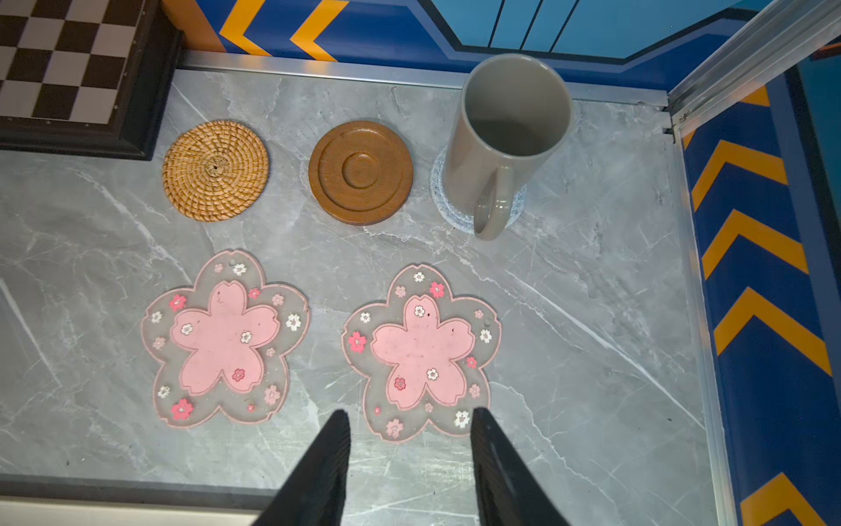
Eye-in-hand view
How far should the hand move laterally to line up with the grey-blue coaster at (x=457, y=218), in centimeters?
Right: 5.2 cm

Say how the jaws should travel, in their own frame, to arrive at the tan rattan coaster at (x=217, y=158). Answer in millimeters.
Left: 201 mm; up: 32 mm; forward: 264 mm

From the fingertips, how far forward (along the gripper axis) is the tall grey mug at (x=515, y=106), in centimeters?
21.3 cm

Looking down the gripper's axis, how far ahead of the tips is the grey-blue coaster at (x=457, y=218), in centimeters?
23.0 cm

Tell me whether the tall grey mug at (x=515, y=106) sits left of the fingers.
No

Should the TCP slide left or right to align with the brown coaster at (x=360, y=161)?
Left

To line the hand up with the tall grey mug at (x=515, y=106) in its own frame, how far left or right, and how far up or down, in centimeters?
Right: 9.2 cm; up: 8.0 cm

